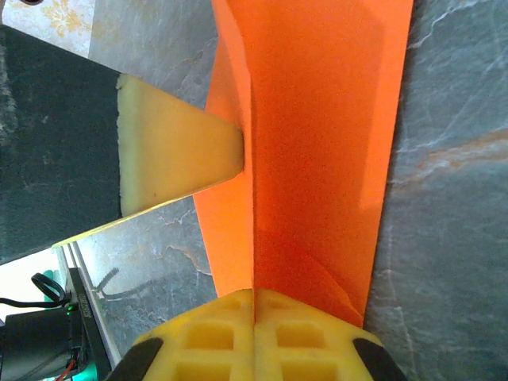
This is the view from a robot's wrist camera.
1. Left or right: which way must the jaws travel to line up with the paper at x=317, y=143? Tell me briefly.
Going by the photo, right.
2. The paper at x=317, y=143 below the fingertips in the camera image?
No.
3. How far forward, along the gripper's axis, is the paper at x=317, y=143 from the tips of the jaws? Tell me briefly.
Close to 1.9 centimetres.
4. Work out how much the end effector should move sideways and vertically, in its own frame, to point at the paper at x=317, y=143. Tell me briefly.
Move 1.7 centimetres to the right and 4.5 centimetres up.
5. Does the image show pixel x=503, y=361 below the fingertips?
Yes.
